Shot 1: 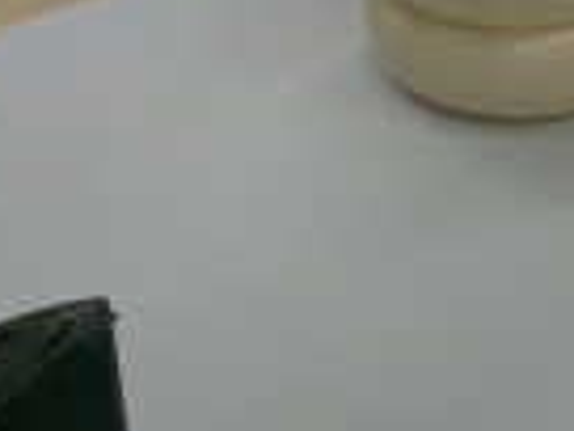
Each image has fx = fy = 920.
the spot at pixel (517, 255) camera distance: 9.6 inches
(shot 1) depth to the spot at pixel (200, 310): 9.8 inches
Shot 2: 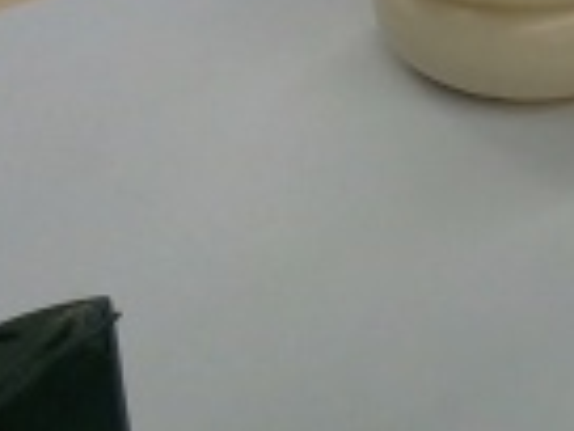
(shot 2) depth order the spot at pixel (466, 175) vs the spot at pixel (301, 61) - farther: the spot at pixel (301, 61)
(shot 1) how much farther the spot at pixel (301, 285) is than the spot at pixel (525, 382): 1.5 inches
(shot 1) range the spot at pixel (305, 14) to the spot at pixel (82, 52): 3.2 inches
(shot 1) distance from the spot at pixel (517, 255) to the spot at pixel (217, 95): 5.0 inches
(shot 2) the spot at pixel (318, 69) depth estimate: 12.4 inches
